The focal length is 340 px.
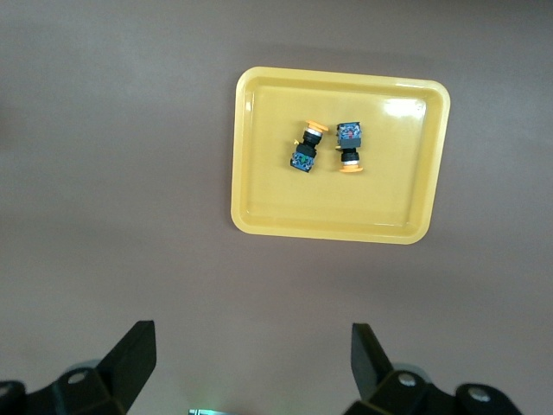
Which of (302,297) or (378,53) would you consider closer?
(378,53)

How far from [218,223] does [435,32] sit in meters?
0.47

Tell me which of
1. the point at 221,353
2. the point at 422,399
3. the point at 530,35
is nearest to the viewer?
the point at 422,399

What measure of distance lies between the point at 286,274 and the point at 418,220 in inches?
9.73

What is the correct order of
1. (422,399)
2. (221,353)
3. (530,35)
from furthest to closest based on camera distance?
(221,353), (530,35), (422,399)

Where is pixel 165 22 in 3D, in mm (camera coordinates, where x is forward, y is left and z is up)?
(516, 176, 291)

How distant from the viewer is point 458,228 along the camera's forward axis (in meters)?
0.58

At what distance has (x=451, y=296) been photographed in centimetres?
61.3

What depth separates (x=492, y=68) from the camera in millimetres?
528

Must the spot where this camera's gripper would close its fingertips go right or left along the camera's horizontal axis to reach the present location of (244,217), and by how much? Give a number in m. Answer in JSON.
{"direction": "left", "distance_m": 0.048}

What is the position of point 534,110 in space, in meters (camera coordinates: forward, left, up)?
(0.542, -0.419, 0.161)

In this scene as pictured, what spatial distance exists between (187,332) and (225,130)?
382 mm

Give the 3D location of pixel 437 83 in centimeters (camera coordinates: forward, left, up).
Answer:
(51.3, -24.5, 19.4)

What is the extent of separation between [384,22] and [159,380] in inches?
29.84

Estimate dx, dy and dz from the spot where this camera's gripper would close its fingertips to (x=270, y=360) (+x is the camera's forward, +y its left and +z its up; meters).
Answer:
(0.480, 0.006, -0.234)

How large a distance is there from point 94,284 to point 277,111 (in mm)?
455

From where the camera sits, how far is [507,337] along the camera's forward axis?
2.069 ft

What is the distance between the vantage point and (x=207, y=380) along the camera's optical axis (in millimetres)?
654

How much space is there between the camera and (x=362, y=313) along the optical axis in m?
0.62

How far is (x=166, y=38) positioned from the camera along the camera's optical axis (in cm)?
52.1

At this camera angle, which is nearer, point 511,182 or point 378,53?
point 378,53

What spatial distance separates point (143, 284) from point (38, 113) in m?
0.34

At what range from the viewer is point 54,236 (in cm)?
59.1

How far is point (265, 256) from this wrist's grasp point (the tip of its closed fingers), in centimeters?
43.5

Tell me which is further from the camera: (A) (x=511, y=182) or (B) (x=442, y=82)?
(A) (x=511, y=182)

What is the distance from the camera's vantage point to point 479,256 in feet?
1.96

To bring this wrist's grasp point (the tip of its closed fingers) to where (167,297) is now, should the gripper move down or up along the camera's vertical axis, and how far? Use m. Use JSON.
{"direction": "down", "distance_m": 0.105}
